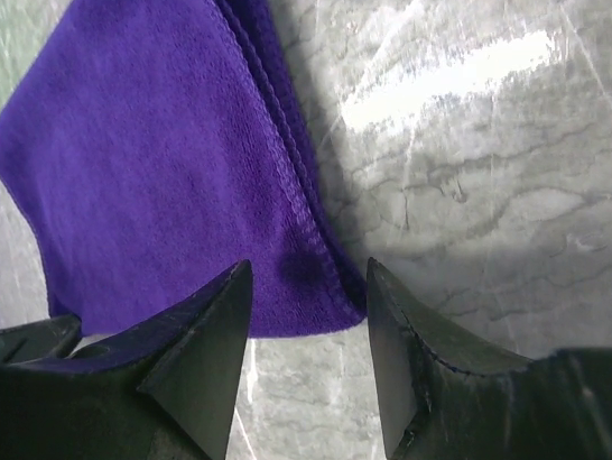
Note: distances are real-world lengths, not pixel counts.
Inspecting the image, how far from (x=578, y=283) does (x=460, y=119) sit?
5.2 centimetres

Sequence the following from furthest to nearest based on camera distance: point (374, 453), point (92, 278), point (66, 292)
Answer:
point (66, 292) > point (92, 278) > point (374, 453)

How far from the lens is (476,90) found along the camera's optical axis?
112 millimetres

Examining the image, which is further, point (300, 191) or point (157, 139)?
point (157, 139)

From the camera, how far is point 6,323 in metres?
0.634

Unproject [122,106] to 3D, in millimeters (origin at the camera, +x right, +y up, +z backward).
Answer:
(-86, 59, -209)

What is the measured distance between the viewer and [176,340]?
85 millimetres

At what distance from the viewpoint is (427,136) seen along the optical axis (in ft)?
0.408

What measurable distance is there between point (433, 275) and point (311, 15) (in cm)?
9.2

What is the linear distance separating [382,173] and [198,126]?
0.076 m

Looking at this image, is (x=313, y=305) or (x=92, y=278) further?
(x=92, y=278)

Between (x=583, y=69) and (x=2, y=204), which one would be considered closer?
(x=583, y=69)

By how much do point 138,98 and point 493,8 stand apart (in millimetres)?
153

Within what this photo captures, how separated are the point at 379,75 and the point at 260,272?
0.275 feet

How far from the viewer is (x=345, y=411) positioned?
18.1cm

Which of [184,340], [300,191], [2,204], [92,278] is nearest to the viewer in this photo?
[184,340]

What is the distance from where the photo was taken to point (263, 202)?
156 millimetres

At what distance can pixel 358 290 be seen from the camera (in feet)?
0.493

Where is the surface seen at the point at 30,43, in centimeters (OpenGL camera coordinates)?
(-19.1, 12.9, -30.7)

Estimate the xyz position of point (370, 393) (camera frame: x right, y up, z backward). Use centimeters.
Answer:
(2.5, -6.2, -16.8)

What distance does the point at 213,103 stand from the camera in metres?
0.160

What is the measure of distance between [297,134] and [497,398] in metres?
0.116

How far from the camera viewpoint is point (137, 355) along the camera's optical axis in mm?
74
